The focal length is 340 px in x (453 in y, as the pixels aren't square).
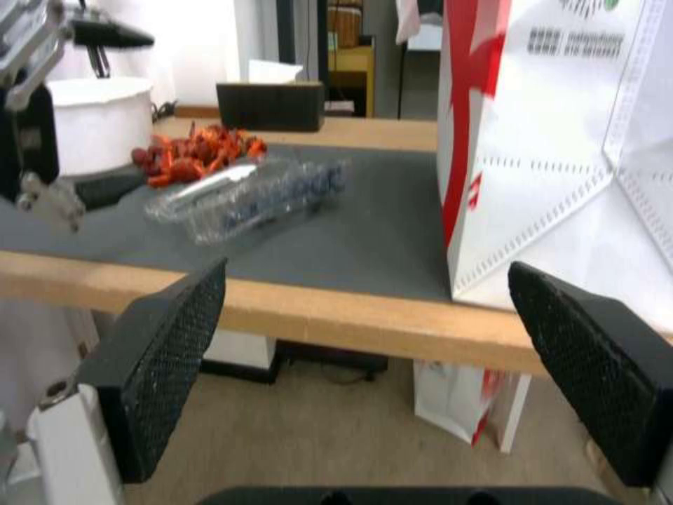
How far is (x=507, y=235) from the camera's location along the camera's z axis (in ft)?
0.906

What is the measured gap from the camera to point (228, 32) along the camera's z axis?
33.38 inches

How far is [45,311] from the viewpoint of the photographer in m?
1.072

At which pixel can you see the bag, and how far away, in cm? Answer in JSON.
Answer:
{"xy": [546, 140], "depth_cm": 24.6}

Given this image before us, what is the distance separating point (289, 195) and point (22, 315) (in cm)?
111.5

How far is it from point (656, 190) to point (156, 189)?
564 mm

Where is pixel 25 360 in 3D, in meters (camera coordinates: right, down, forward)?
(-0.985, 0.240, 1.081)

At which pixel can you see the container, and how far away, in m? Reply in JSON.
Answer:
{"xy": [252, 193], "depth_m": 0.393}

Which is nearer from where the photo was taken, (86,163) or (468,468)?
(86,163)

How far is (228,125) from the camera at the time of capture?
786mm

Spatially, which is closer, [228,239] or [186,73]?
[228,239]

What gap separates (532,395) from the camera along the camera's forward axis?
1272 millimetres

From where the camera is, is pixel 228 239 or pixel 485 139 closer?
pixel 485 139

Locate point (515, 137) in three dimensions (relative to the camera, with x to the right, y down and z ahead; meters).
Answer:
(0.131, -0.067, 0.249)

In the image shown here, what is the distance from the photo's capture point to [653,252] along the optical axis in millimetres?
261

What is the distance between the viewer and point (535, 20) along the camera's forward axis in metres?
0.222

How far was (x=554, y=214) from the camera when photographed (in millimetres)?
264

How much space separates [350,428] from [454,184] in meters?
0.990

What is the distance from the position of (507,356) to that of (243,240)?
28.3cm
